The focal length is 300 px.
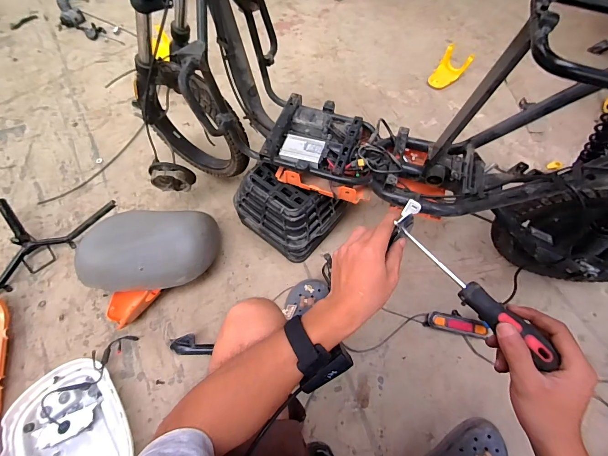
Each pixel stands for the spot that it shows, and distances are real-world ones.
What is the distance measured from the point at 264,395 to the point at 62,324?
2.730 feet

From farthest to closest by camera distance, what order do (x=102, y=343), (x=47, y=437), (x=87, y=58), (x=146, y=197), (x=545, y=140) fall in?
(x=87, y=58)
(x=545, y=140)
(x=146, y=197)
(x=102, y=343)
(x=47, y=437)

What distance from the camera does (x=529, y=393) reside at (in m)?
0.288

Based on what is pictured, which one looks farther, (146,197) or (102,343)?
(146,197)

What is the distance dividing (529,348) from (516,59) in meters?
0.412

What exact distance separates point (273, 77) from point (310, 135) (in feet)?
2.161

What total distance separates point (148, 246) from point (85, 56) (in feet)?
4.044

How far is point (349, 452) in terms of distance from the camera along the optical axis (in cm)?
70.9

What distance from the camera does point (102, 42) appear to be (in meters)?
1.474

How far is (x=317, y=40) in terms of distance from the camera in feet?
4.659

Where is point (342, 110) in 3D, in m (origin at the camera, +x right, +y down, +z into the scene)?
(0.154, -0.476, 1.220)

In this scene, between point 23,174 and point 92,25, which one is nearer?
point 23,174

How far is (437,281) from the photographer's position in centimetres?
86.3

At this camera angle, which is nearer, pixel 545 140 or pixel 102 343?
pixel 102 343

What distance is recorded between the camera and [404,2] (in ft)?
4.951

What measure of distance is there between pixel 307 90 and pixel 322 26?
0.474m

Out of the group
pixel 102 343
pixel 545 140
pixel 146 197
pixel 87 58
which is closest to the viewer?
pixel 102 343

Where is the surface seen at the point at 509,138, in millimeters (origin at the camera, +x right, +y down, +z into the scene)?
(771, -337, 1137)

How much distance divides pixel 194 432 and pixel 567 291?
1.061 m

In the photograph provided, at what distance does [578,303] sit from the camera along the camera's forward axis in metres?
0.877

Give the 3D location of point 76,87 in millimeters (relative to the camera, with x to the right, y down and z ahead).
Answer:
(-968, -597, 1287)

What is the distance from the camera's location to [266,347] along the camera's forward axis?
341 mm

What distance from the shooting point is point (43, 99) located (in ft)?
4.175
